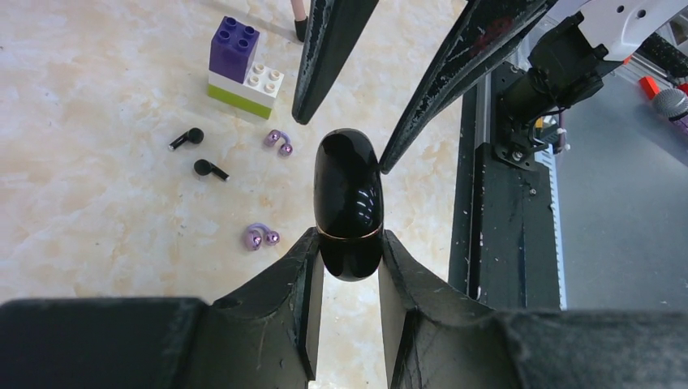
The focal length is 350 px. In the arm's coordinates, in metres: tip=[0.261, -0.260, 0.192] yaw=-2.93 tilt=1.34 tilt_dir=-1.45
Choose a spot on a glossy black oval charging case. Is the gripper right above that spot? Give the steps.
Glossy black oval charging case: at (349, 207)
Going straight down, the gripper lands at: (349, 239)
Gap right in the image ≈ -0.015 m
Gap up in the image ≈ -0.004 m
Image right, in the arm's axes = (cos(yaw), sin(yaw)) = (cos(-2.93), sin(-2.93)) = (-0.978, -0.210)
Image up, in the arm's axes = (-sin(yaw), cos(yaw)) = (0.210, -0.978)
Move = gap right × image right + gap up × image up = -0.015 × (-0.978, -0.210) + (-0.004) × (0.210, -0.978) = (0.014, 0.007) m
New position = tip + move = (0.261, -0.260) + (0.014, 0.007) = (0.275, -0.253) m
Distance to move = √(0.014² + 0.007²) = 0.016 m
Lined up (within 0.02 m)? 0.016 < 0.02, so yes
